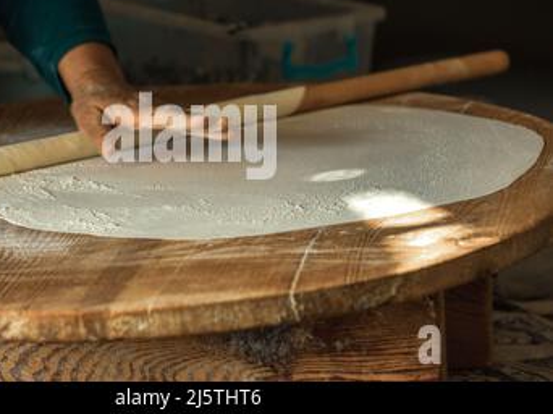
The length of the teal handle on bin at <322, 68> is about 0.11m.
